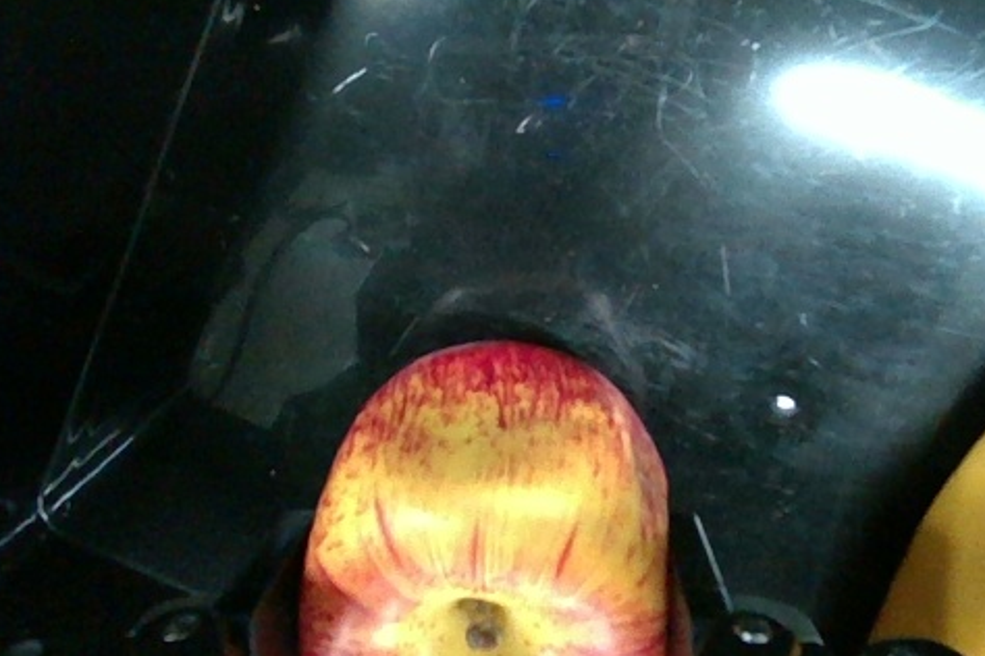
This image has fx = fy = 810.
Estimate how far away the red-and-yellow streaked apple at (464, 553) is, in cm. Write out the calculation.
Actual size ≈ 6.0 cm
Endpoints: (308, 553), (666, 553)
Apparent size = 666 - 308 = 358 px
Distance from the camera = focal length · actual size / apparent size = 810 · 6.0 / 358 = 13.6 cm
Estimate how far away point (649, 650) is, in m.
0.133
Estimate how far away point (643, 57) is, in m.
0.166
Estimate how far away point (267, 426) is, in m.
0.191
